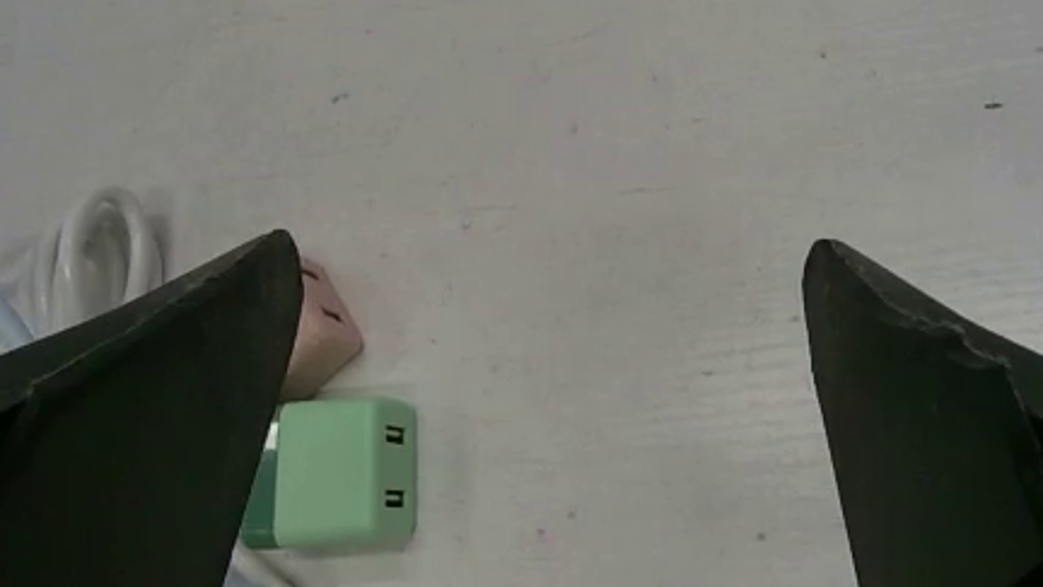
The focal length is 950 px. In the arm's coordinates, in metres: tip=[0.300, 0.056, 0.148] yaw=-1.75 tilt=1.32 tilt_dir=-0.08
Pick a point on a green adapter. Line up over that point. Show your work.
Green adapter: at (334, 486)
Spot straight below the gripper: (735, 395)
Gap right in the picture ≈ -0.109 m
Gap up in the picture ≈ -0.024 m
Picture right, in the arm's axes = (cos(yaw), sin(yaw)) = (cos(-1.75), sin(-1.75)) = (-0.178, -0.984)
Picture up, in the arm's axes = (-sin(yaw), cos(yaw)) = (0.984, -0.178)
Move = gap right * picture right + gap up * picture up = -0.109 * (-0.178, -0.984) + (-0.024) * (0.984, -0.178) = (-0.004, 0.112) m
Goal = tip + move = (0.300, 0.056) + (-0.004, 0.112) = (0.296, 0.168) m
Distance to move = sqrt((-0.004)^2 + 0.112^2) = 0.112 m
Lined up already (within 0.02 m)? 0.112 >= 0.02, so no
